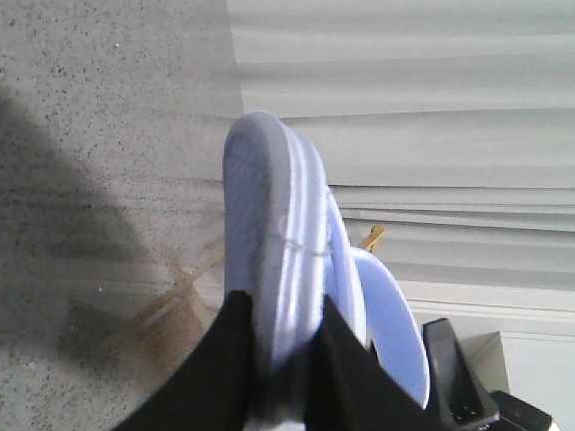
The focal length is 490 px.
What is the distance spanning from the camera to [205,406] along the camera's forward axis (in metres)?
0.071

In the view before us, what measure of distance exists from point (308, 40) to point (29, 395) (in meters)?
0.584

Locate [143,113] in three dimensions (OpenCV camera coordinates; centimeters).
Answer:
(-11.2, -8.0, 38.0)

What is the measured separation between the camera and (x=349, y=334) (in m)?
0.095

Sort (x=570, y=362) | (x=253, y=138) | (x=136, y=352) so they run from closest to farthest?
(x=253, y=138), (x=136, y=352), (x=570, y=362)

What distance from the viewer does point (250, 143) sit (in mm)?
128

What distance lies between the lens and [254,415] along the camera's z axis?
97 mm

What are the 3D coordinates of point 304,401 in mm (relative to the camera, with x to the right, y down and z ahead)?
(3, 36, 99)

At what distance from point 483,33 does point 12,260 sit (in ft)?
2.172

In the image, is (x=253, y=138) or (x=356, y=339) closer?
(x=356, y=339)

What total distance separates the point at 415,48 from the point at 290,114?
0.240 m

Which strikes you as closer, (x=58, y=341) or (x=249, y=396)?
(x=249, y=396)

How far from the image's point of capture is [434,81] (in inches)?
30.43

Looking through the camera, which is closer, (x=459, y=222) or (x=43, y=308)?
(x=43, y=308)

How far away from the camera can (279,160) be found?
0.366 ft

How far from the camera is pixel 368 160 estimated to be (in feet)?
3.100

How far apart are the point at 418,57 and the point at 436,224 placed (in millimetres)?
531

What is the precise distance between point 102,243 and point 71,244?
3.9 centimetres

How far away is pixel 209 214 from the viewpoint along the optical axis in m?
0.626

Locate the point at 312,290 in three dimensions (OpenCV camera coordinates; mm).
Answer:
(5, 15, 98)

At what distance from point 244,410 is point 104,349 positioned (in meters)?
0.277

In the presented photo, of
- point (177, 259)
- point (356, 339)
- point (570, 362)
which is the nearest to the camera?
point (356, 339)

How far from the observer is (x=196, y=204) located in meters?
0.557
